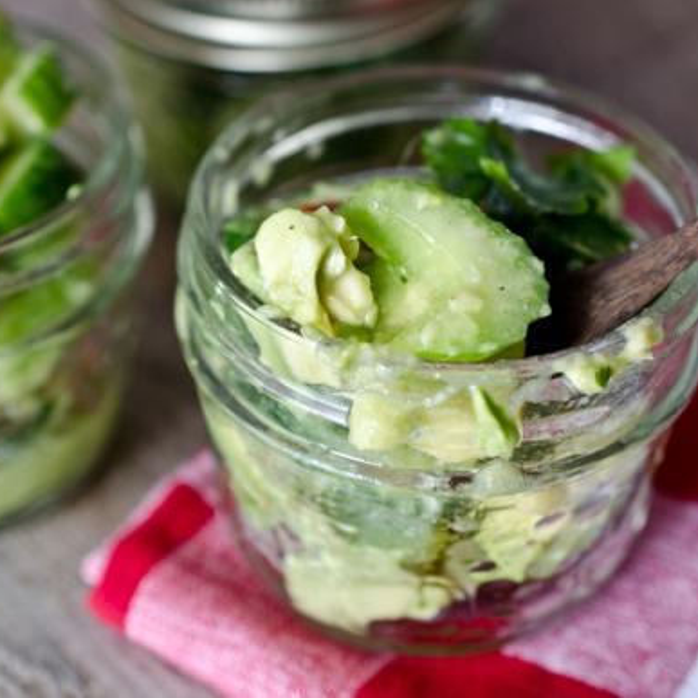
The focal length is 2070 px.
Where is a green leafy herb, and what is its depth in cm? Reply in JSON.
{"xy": [536, 195], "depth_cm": 29.4}
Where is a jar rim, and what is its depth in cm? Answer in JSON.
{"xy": [484, 80], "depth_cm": 32.8}
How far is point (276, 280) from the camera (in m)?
0.272
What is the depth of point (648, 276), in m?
0.279
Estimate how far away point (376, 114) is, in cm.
33.1
